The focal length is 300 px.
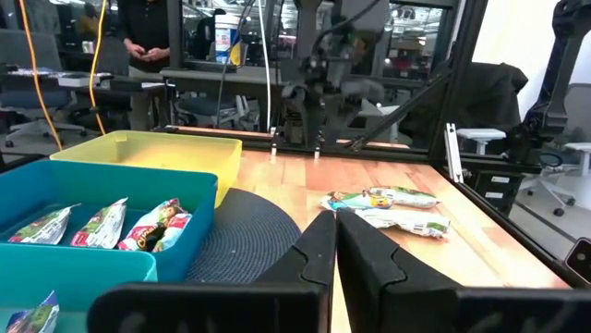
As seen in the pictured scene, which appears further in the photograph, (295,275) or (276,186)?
(276,186)

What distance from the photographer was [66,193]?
43.4 cm

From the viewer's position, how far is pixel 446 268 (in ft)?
1.245

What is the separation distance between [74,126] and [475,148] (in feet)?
13.233

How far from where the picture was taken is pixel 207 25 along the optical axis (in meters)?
1.294

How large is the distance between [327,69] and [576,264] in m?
0.419

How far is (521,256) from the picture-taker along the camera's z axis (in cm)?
42.1

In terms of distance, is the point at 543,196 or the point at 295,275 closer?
the point at 295,275

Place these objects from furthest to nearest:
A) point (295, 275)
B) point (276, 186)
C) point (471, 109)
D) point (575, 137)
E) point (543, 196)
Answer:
point (543, 196) > point (575, 137) > point (471, 109) > point (276, 186) > point (295, 275)

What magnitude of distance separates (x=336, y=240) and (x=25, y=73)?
9.133 feet

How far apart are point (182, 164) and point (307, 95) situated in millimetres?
304

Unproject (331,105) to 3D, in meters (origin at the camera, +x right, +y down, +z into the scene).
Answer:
(0.052, -0.098, 0.463)

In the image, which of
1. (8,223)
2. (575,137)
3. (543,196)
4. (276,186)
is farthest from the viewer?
(543,196)

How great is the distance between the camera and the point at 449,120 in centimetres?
73.2

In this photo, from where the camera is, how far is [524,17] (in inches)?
112.50

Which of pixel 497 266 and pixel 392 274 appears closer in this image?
pixel 392 274

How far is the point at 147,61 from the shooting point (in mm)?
2324

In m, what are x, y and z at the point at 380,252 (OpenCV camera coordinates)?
(0.020, 0.019, 0.071)

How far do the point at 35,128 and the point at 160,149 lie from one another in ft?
13.170

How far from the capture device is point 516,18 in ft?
9.388

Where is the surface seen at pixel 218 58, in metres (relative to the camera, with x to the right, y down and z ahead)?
(-0.356, -0.495, 1.329)

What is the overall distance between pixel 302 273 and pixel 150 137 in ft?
2.077

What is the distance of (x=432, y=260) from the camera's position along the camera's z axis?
393 mm
